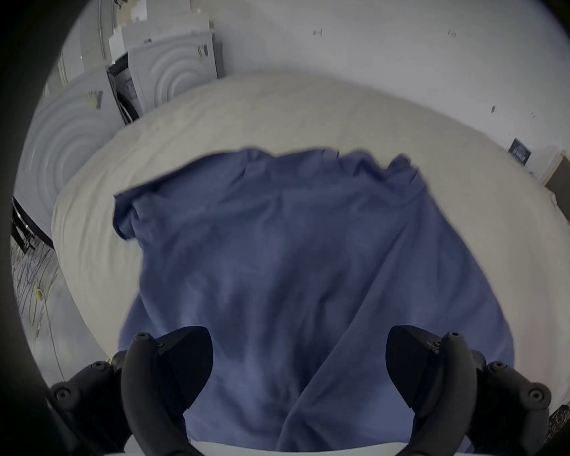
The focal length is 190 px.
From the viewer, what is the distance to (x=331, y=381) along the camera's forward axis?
107mm

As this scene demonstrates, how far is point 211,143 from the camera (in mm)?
305

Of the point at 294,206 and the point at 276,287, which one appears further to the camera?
the point at 294,206

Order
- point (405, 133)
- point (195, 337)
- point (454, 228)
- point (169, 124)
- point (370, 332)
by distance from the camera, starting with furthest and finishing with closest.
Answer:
point (169, 124) > point (405, 133) > point (454, 228) > point (370, 332) > point (195, 337)

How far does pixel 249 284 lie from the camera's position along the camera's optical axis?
16.0cm

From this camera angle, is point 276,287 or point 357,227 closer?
point 276,287

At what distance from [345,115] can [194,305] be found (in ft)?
1.483

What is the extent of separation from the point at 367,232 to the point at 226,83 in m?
0.855

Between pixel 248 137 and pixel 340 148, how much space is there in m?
0.157

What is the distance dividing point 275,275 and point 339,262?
60 millimetres

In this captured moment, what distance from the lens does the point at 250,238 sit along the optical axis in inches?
7.34

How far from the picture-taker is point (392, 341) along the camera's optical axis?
0.249 ft

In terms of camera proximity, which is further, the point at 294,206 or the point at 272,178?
the point at 272,178

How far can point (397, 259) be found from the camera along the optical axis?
0.164 meters

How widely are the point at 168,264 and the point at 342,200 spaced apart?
199 mm

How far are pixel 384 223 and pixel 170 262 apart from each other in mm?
230

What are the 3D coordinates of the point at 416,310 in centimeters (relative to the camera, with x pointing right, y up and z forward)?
(12.0, -7.5, 13.5)

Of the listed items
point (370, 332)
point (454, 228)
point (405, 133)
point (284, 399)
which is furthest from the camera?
point (405, 133)

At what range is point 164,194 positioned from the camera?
0.230m

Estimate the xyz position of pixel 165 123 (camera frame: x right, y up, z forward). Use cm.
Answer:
(-32.8, 28.6, 40.5)

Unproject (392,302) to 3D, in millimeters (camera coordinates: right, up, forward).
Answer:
(95, -66, 142)

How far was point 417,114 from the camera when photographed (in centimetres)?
46.8

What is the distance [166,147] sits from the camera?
0.317 m
